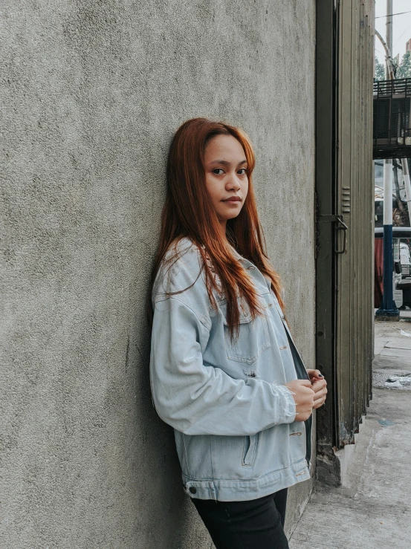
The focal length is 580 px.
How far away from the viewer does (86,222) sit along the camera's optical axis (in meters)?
1.31

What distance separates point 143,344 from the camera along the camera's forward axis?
1.62m

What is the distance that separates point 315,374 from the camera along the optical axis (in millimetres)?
1989

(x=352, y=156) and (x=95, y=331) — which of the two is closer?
(x=95, y=331)

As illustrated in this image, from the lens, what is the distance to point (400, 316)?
12.5 m

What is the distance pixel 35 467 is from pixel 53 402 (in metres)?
0.13

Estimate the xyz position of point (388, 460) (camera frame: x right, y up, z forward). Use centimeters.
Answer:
(132, -135, 421)

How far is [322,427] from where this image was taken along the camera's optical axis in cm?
383

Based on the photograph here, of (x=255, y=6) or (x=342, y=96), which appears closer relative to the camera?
(x=255, y=6)

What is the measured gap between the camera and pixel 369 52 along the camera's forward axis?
498 centimetres

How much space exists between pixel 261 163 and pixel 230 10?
68 centimetres

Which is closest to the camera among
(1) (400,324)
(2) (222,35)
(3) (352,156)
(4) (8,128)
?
(4) (8,128)

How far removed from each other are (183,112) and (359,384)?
3.22m

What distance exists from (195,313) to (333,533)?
2215 mm

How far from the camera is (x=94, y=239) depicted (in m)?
1.35

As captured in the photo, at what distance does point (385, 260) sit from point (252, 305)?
1119 cm

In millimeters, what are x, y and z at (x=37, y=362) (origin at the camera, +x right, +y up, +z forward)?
(-331, -174, 1148)

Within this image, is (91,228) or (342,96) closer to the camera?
(91,228)

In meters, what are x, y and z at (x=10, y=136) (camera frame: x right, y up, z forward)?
(-0.35, 0.25, 1.05)

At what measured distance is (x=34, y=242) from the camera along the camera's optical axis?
113 cm

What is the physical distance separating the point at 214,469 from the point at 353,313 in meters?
2.81

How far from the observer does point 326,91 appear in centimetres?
373

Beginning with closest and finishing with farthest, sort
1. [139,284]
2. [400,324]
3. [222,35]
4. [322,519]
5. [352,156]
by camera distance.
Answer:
[139,284] → [222,35] → [322,519] → [352,156] → [400,324]
